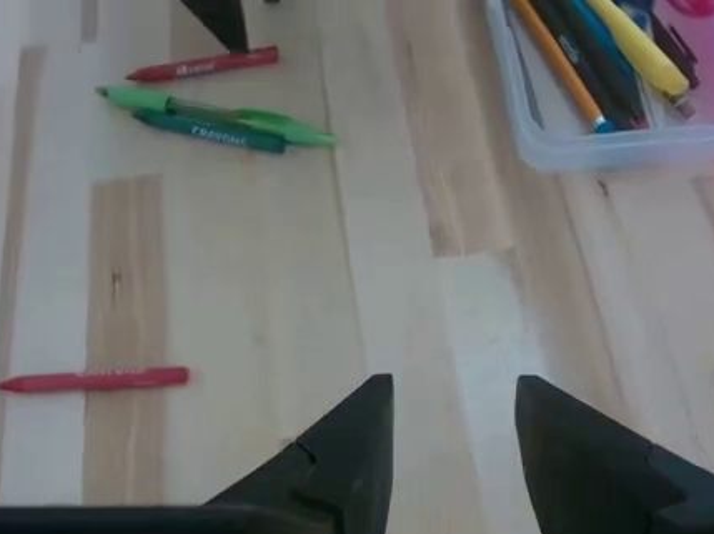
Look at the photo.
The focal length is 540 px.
Is it a move to the right to line the TCP up with the red pencil seen at (208, 65)?
Nope.
Please report the left/right offset of the red pen seen at (120, 380) from the gripper.
14.6 cm to the left.
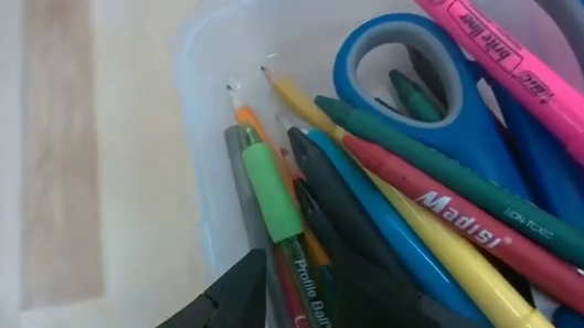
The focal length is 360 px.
Is it a move to the right to line the TCP up with the green pen seen at (560, 237)?
Yep.
Please report the left/right offset of the green grip seen at (280, 213) from the gripper.
0.6 cm to the left.
